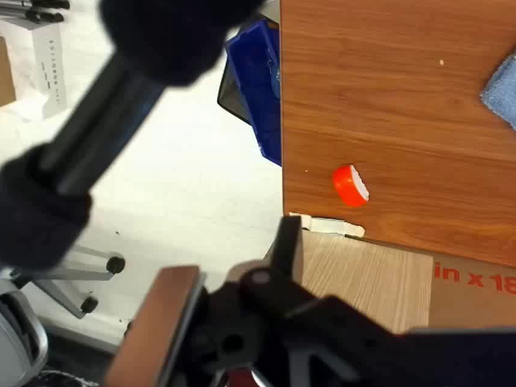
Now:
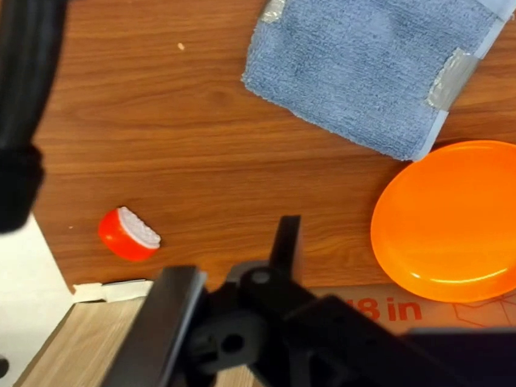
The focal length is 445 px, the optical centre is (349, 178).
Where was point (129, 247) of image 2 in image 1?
[351, 194]
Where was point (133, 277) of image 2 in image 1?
[335, 217]
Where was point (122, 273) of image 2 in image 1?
[329, 212]
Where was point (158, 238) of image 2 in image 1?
[367, 193]
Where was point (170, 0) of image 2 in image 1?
[448, 29]
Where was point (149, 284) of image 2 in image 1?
[344, 225]
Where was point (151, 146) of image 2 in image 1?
[391, 127]
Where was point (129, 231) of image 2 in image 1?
[352, 184]
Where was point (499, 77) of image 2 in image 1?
out of view
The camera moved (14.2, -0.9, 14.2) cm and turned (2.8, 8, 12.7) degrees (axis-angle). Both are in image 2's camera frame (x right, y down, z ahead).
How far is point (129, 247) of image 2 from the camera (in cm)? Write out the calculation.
In image 1: (351, 194)
Lens distortion: small
Corrected for the turn = (351, 194) rotated by (-2.8, -8, -12.7) degrees = (295, 222)
Parallax in x = 295 − 129 = 166 px
Pixels from centre = 295 − 349 = -54 px
Depth = (focal length × move right − pixels from centre × move ahead) / parallax = (445 × 14.2 − (-54) × 14.2) / 166 = (6319 − (-766.8)) / 166 = 7085.8 / 166 = 42.7 cm
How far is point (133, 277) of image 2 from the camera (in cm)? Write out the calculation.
In image 1: (335, 217)
Lens distortion: small
Corrected for the turn = (335, 217) rotated by (-2.8, -8, -12.7) degrees = (284, 249)
Parallax in x = 284 − 133 = 151 px
Pixels from centre = 284 − 349 = -65 px
Depth = (focal length × move right − pixels from centre × move ahead) / parallax = (445 × 14.2 − (-65) × 14.2) / 151 = (6319 − (-923)) / 151 = 7242 / 151 = 48.0 cm
